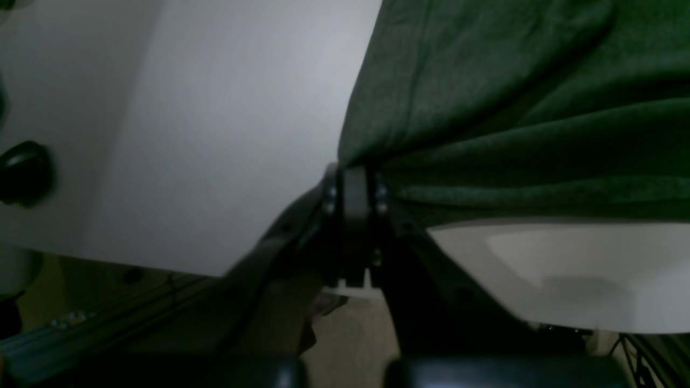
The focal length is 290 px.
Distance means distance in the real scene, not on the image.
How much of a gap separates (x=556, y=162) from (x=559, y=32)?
0.066 metres

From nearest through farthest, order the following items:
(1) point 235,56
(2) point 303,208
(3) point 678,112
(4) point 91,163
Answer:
(2) point 303,208
(3) point 678,112
(1) point 235,56
(4) point 91,163

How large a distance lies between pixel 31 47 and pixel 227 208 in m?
0.414

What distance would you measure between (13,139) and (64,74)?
0.178 m

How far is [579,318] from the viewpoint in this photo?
6.69 inches

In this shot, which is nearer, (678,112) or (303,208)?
(303,208)

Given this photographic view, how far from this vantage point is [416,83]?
161mm

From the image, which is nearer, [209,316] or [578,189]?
[209,316]

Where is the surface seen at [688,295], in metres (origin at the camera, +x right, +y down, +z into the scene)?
(0.178, 0.052, 0.150)

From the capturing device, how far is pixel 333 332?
1071mm

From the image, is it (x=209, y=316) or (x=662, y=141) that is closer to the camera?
(x=209, y=316)

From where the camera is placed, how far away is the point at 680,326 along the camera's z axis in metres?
0.152

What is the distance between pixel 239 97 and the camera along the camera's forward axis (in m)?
0.259

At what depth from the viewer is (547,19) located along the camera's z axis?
15.0 cm

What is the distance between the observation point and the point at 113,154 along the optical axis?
0.333 m

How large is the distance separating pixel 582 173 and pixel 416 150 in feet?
0.284

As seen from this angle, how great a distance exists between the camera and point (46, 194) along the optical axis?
15.87 inches

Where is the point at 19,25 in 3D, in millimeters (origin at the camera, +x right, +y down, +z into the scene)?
(-477, -248, 406)

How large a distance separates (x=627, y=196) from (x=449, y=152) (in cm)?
8.8

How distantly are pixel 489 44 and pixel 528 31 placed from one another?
19mm

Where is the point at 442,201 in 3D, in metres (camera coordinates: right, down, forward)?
(0.053, 0.003, 0.169)

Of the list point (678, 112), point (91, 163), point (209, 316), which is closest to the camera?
point (209, 316)

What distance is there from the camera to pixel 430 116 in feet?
0.509
